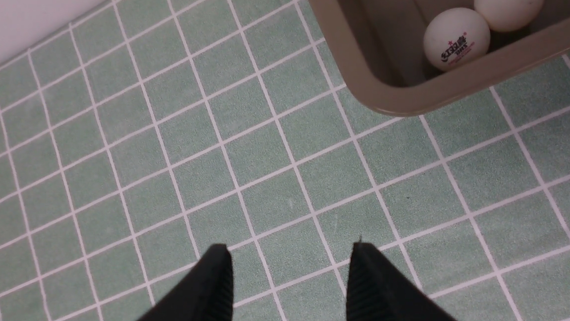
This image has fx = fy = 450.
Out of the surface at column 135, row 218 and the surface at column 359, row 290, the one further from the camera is the surface at column 135, row 218.
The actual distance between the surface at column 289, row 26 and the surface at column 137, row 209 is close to 18.9 cm.
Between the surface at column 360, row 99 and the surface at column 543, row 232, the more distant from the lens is the surface at column 543, row 232.
